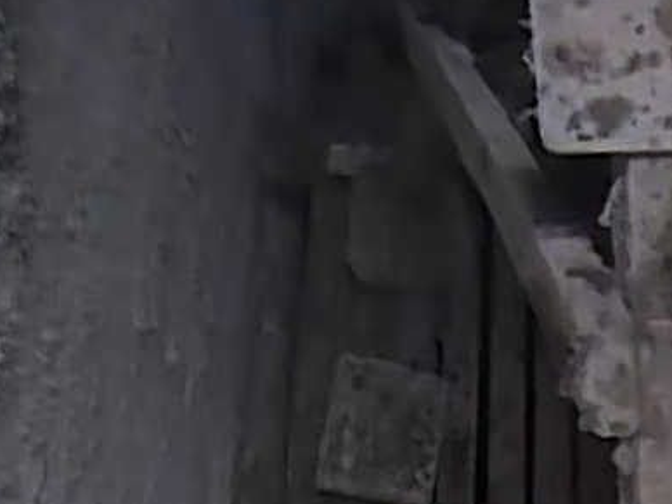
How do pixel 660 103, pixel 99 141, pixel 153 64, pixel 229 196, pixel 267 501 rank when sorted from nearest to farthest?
pixel 660 103 → pixel 99 141 → pixel 153 64 → pixel 229 196 → pixel 267 501

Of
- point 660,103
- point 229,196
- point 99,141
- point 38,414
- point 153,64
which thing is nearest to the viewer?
point 660,103

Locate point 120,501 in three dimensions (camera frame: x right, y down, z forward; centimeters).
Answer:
(-22.0, 25.5, 123.4)

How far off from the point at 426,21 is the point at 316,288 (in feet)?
2.445

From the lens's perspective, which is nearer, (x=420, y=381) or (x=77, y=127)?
(x=77, y=127)

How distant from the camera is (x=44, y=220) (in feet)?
3.061

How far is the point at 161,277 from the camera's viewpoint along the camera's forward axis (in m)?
1.367

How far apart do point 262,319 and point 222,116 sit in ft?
1.408

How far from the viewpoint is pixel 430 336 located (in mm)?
2030

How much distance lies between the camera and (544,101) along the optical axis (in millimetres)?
698

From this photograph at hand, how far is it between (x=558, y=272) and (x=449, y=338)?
1.305 meters

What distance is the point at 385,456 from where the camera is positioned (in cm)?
190.7

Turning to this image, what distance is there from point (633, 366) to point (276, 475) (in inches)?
54.84

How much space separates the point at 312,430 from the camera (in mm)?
2066

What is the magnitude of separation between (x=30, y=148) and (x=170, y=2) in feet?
1.586

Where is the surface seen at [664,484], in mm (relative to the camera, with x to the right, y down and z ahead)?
(179, 127, 645)

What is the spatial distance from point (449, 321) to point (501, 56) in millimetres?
643

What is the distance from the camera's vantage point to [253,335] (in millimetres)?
1987

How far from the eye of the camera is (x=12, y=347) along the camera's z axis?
87.6 cm

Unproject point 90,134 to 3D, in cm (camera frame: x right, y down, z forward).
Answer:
(-21.0, -10.1, 103.6)

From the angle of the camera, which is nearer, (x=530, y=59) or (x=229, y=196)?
(x=530, y=59)

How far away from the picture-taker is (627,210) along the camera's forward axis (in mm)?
695

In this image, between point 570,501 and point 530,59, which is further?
point 570,501
